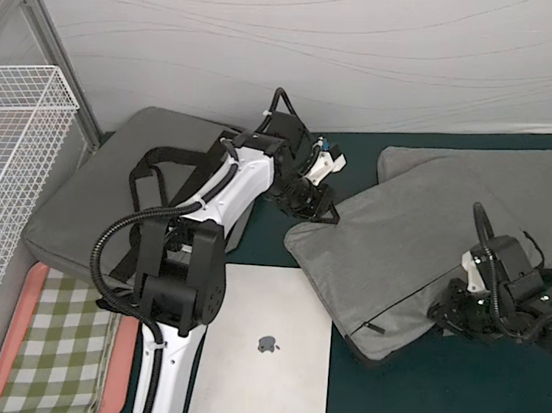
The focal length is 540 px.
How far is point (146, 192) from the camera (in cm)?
105.8
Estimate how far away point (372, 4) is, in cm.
100.2
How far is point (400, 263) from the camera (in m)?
0.960
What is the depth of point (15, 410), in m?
0.830
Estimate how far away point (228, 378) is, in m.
0.867
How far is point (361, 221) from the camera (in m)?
1.000
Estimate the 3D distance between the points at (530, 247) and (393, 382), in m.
0.348
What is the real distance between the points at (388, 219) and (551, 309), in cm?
41.9
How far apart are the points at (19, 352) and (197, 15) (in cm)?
67.4
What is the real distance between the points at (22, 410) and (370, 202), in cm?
66.3
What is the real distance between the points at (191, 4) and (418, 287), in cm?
66.2
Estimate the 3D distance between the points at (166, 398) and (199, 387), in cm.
24.0
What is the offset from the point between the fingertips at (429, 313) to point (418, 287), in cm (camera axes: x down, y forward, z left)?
-4.1, 1.1, 1.5
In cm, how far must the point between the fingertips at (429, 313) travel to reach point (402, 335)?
6.3
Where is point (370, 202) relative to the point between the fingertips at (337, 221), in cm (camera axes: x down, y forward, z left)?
-3.5, 2.1, -6.2
